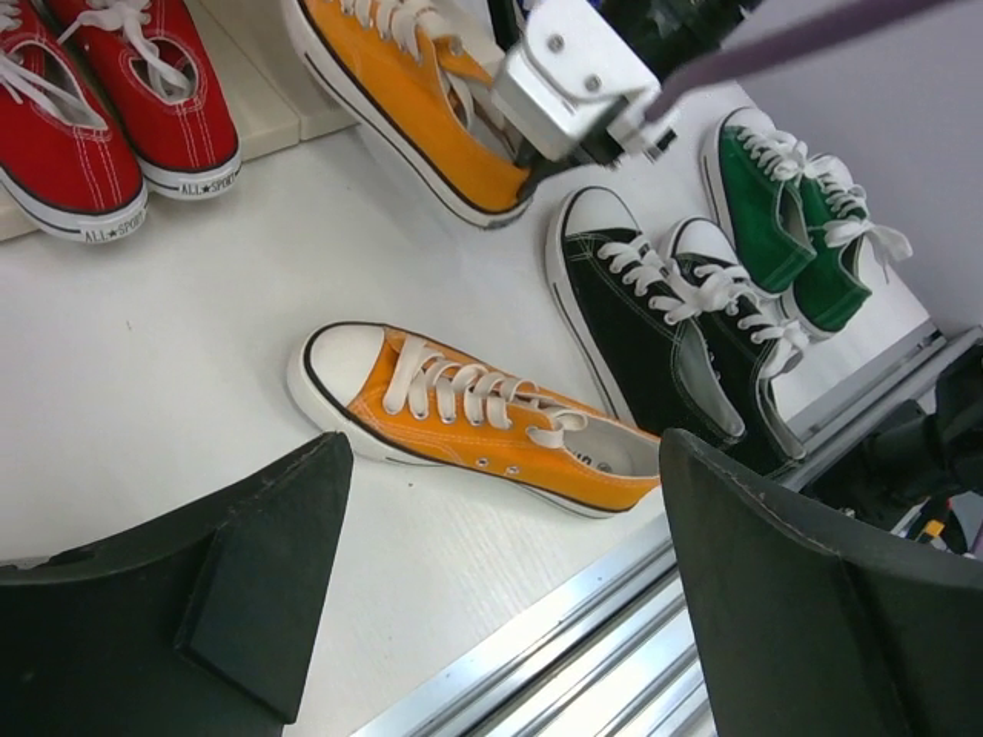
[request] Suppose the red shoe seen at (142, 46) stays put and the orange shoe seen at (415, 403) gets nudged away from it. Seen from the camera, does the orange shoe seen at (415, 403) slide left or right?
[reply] Right
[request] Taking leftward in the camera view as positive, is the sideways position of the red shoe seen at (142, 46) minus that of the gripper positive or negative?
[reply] Positive
